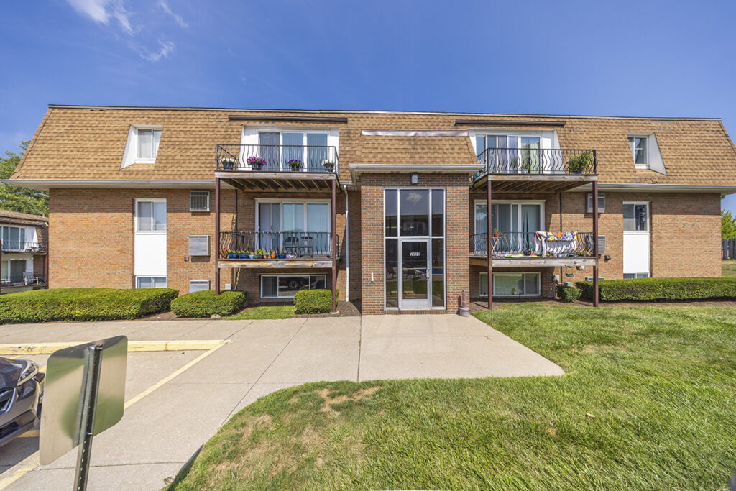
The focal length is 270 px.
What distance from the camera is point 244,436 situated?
3.01 meters

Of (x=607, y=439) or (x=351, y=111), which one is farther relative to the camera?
(x=351, y=111)

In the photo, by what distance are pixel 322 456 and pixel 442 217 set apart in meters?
7.24

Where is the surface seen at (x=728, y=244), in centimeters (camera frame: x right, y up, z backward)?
(3057, 12, -2261)

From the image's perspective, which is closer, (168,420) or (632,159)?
(168,420)

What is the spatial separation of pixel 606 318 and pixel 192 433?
9653 millimetres

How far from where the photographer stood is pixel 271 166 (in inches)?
418

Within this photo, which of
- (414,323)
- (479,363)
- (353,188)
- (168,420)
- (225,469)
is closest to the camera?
(225,469)

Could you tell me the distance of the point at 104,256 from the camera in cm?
1035

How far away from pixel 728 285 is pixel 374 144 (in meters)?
14.0

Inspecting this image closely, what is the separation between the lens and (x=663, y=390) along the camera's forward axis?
12.2 feet

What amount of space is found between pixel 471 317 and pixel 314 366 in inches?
210

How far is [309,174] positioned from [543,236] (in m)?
8.74

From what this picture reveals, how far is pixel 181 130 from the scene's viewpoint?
36.6ft

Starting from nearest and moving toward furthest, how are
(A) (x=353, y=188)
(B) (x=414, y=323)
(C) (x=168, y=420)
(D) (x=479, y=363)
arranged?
(C) (x=168, y=420), (D) (x=479, y=363), (B) (x=414, y=323), (A) (x=353, y=188)

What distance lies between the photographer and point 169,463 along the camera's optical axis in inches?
107

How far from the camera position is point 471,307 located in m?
9.47

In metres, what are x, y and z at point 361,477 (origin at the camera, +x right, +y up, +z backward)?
(-0.06, -2.09, -2.40)

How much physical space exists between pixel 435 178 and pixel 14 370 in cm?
913

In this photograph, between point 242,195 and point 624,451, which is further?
point 242,195

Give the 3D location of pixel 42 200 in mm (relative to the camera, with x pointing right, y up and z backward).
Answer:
(-33910, 4721, -27797)

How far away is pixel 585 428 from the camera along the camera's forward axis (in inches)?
118

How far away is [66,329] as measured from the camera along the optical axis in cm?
736
